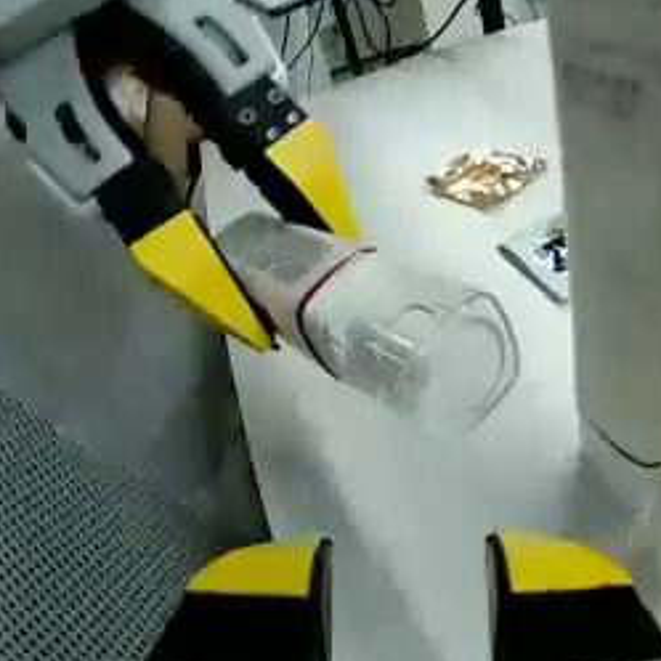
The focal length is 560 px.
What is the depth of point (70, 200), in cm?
14.0
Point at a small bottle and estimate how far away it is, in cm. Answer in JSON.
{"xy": [415, 338], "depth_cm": 10.7}
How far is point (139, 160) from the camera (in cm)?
14.6
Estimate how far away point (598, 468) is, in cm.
18.3
